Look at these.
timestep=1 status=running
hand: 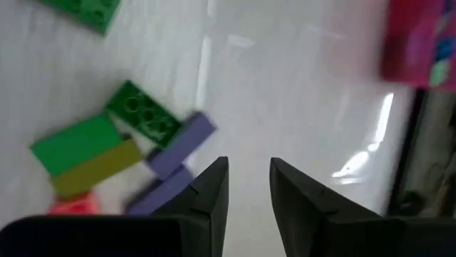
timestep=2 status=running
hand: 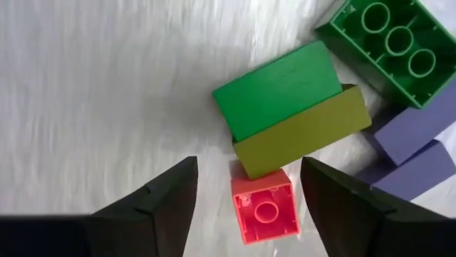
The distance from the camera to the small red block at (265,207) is 13 cm.
